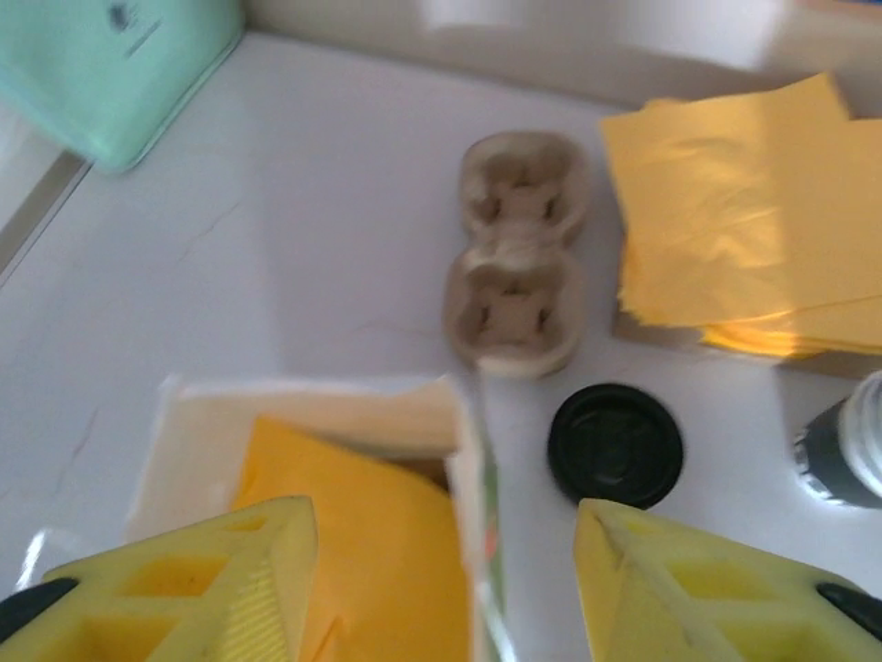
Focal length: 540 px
Input: Down or up in the picture: which way must the takeout coffee go to end up at the yellow napkin at <372, 552>?
Output: Down
Input: Is the paper bag at <469, 455> supposed to come closer to the camera or go farther from the camera to get to the yellow napkin at <372, 552>?
Output: Farther
Input: Judging by the photo, is the takeout coffee more to the left or more to the right than the yellow napkin at <372, 552>?
Output: Right
Input: Tell me: is the takeout coffee closer to or farther from the camera than the paper bag at <469, 455>?
Output: Farther
Input: Imagine someone sliding the paper bag at <469, 455> over to the takeout coffee. Right or left, in the image?
Output: Right
